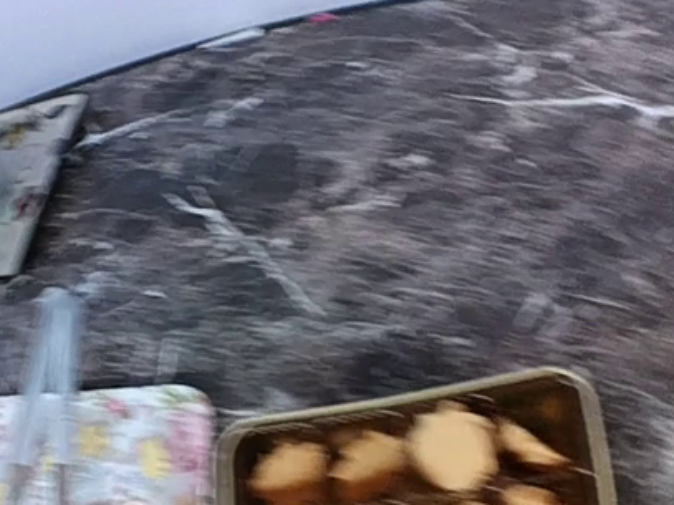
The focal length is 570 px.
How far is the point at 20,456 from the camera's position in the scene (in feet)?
1.162

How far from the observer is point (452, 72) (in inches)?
16.15

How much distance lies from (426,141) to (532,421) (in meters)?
0.211

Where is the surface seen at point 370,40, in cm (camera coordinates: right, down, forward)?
(3.0, -17.5, 44.9)

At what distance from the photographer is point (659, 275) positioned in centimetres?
30.1

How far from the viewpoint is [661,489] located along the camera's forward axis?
0.817 ft

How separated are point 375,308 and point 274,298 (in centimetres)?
6.8

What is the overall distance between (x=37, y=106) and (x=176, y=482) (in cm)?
43.0

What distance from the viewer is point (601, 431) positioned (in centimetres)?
22.5

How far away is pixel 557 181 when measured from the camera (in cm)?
34.7

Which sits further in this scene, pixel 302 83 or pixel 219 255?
pixel 302 83

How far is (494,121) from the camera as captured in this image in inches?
14.95

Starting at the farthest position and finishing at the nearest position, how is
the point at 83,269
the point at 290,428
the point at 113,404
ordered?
the point at 83,269, the point at 113,404, the point at 290,428

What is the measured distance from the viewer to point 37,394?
36.4 centimetres

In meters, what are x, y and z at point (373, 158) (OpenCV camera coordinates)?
(0.026, -0.066, 0.394)

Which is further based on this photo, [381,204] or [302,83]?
[302,83]

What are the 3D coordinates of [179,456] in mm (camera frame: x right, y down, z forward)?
(-97, 126, 327)

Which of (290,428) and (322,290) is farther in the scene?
(322,290)

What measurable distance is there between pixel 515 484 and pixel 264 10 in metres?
0.461

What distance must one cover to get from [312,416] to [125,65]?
468 millimetres

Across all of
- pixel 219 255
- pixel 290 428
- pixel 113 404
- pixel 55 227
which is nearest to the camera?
pixel 290 428

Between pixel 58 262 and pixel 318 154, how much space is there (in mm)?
236

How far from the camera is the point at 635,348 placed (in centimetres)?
28.7
